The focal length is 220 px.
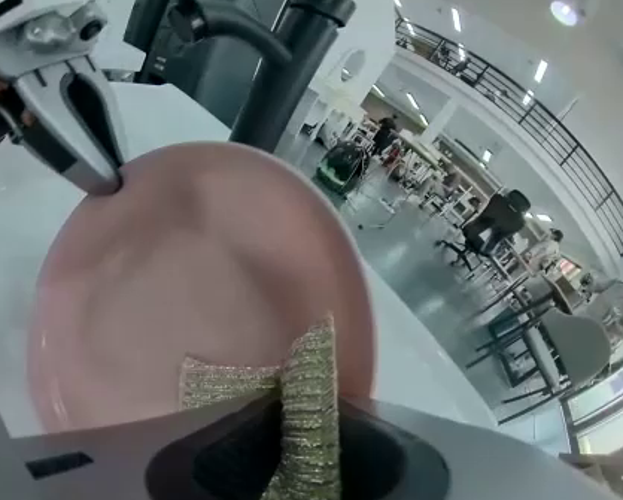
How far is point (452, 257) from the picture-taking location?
2760mm

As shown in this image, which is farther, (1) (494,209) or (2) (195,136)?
(1) (494,209)

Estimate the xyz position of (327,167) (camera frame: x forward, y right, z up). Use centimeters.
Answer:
(177.7, 12.6, 66.3)

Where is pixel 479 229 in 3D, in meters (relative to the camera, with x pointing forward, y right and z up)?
(2.290, 1.953, 0.292)

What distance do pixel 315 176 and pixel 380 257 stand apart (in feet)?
2.945

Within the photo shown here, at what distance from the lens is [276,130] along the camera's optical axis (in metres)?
0.170

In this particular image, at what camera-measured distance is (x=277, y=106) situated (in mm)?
156

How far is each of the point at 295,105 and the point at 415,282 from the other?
158.9 cm

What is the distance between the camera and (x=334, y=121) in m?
3.130

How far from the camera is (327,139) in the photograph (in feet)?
9.914

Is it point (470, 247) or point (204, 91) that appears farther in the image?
point (470, 247)

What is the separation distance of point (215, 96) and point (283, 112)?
1.092 m

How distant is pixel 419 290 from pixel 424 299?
7.6 cm

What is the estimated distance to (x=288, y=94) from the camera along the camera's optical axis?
0.496ft

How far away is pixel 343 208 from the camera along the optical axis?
1.725 metres

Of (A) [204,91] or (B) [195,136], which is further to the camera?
(A) [204,91]

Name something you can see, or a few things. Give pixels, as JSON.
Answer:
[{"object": "folded gold-green scrubber", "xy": [303, 426]}]

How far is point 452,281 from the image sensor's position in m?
2.062
